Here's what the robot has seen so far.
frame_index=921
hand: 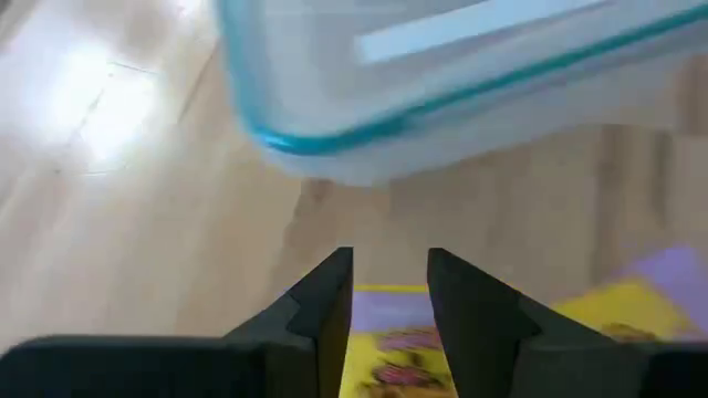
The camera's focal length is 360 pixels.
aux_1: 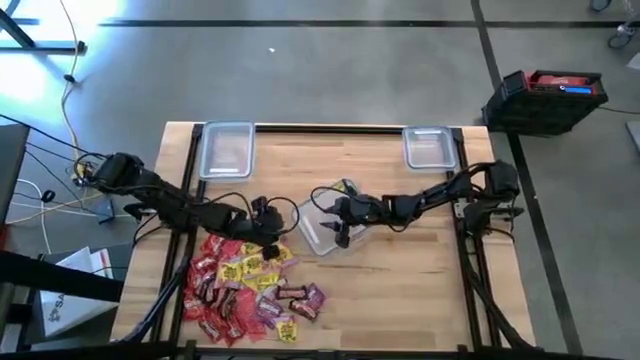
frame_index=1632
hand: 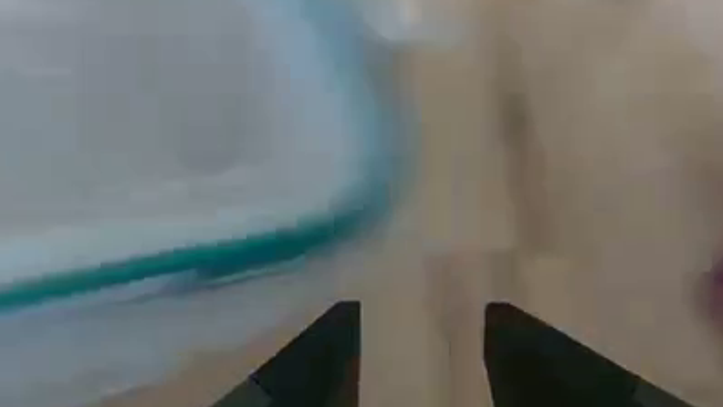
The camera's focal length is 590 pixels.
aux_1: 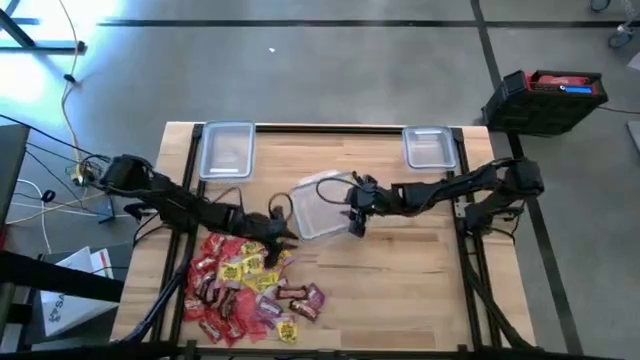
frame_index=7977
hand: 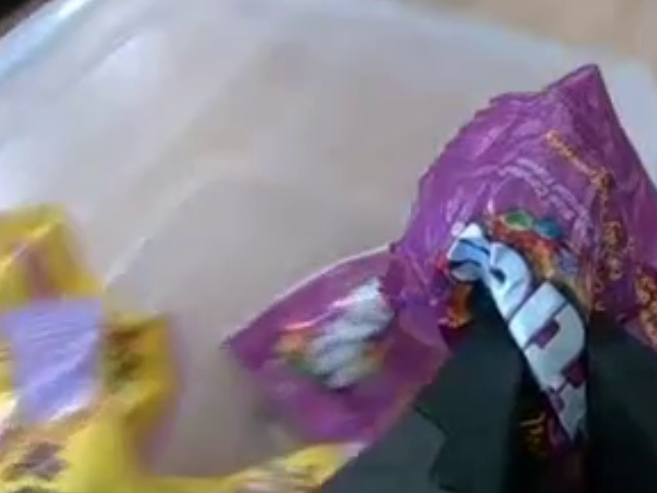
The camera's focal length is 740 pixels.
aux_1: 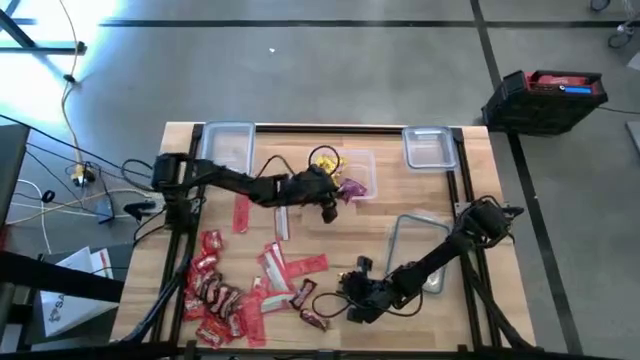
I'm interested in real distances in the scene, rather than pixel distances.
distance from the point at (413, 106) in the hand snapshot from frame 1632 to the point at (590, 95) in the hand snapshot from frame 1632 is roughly 3.3 inches
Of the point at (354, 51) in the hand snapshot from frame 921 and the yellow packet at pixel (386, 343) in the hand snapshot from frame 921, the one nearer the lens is the yellow packet at pixel (386, 343) in the hand snapshot from frame 921.
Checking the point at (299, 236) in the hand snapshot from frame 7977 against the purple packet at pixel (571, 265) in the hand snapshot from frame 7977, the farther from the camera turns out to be the point at (299, 236) in the hand snapshot from frame 7977.
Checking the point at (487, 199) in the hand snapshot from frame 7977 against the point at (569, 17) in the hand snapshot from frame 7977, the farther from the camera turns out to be the point at (569, 17) in the hand snapshot from frame 7977.
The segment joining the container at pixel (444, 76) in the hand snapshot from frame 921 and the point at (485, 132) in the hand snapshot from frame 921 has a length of 1.5 inches.
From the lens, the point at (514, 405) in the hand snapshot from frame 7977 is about 3.0 inches away.
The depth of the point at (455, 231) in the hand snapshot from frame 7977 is 3.9 inches.
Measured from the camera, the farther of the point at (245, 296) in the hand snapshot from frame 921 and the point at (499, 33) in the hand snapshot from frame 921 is the point at (499, 33) in the hand snapshot from frame 921.
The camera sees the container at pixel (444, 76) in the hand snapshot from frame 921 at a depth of 7.6 inches.
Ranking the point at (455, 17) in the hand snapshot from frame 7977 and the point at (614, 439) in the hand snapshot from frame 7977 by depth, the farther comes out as the point at (455, 17) in the hand snapshot from frame 7977.
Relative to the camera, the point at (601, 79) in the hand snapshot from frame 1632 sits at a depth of 10.8 inches.
